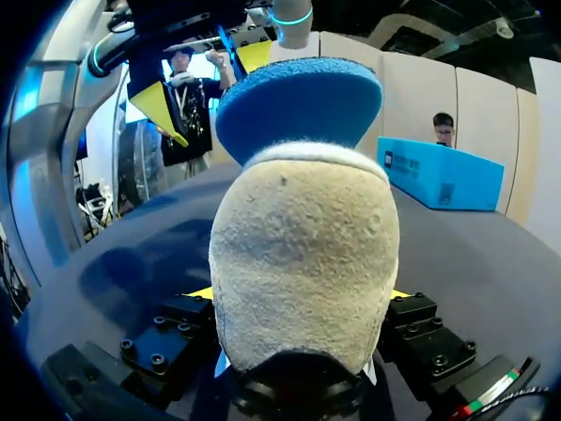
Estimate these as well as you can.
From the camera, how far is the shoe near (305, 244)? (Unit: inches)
2.2 in or so.
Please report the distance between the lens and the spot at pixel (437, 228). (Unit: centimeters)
The camera is 25.8 cm from the spot at pixel (437, 228).
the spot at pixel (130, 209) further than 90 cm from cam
yes
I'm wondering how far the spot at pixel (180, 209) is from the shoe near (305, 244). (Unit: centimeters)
Around 35.3 cm, point to point.
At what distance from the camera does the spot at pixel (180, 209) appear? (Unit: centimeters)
The camera is 34.7 cm from the spot at pixel (180, 209).
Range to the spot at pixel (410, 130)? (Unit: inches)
57.1 in or so.
